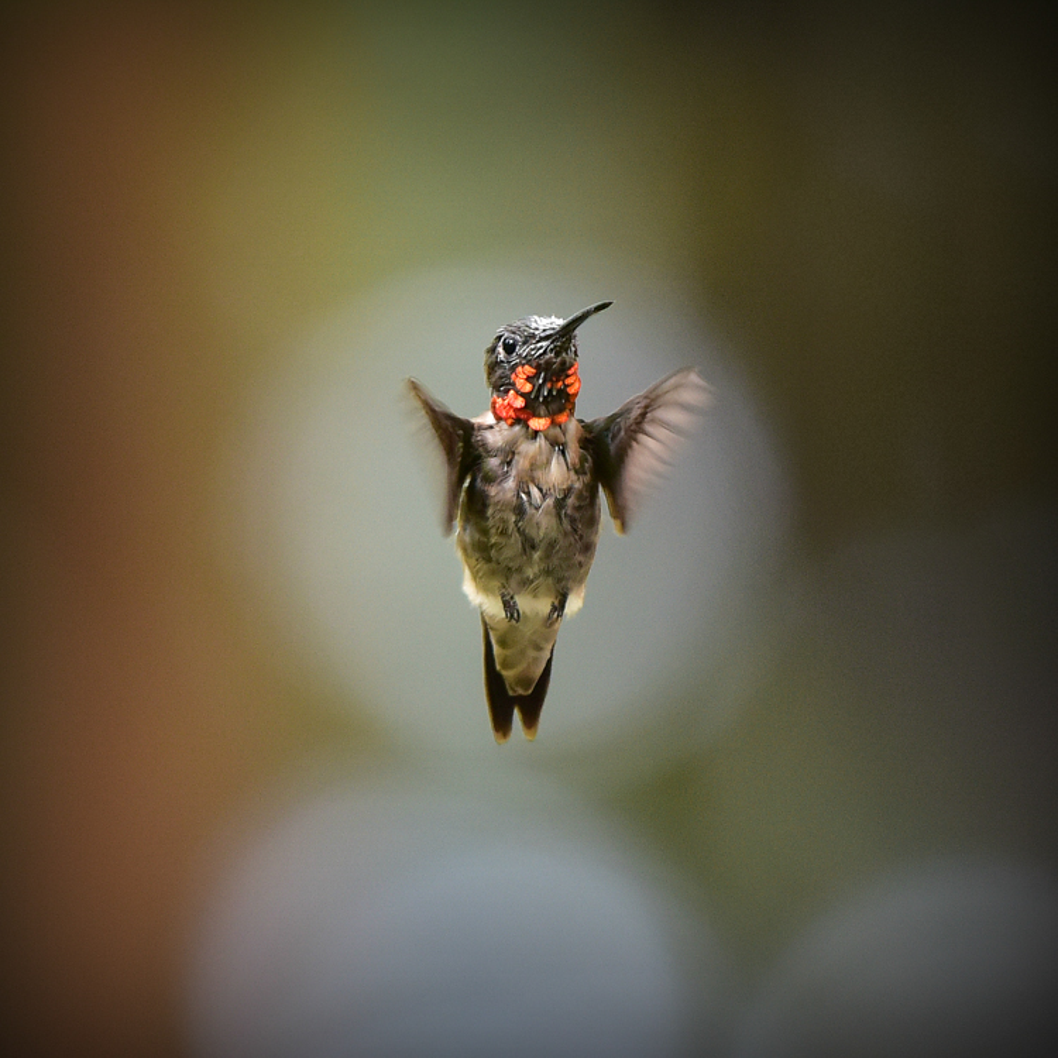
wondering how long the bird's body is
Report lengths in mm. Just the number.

83

